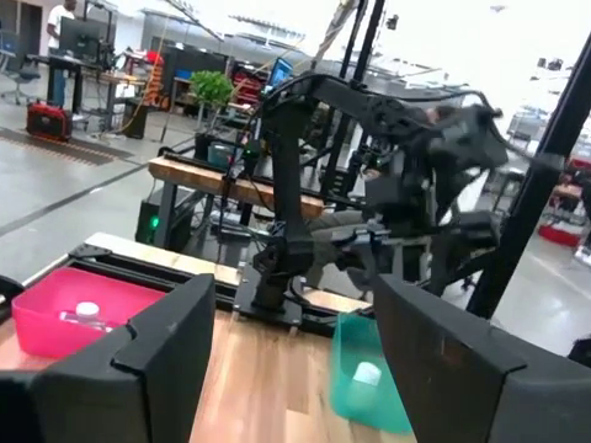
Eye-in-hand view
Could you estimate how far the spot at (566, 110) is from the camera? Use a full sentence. From where the picture was taken, the spot at (566, 110) is about 0.62 meters away.
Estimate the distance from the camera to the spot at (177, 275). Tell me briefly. The depth of the spot at (177, 275) is 0.76 meters.
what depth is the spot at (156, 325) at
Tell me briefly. The spot at (156, 325) sits 0.07 meters from the camera.
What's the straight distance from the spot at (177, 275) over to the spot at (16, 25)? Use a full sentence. The estimated distance from the spot at (16, 25) to the spot at (177, 275) is 5.72 meters.
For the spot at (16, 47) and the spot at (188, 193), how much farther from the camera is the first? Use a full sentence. Taking the spot at (188, 193) as the reference, the spot at (16, 47) is farther away by 2.62 meters.
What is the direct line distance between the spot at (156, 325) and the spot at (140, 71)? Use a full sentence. The segment joining the spot at (156, 325) and the spot at (140, 71) has a length of 5.33 meters.
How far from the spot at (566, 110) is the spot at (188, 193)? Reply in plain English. Straight-line distance, the spot at (188, 193) to the spot at (566, 110): 1.84 meters.
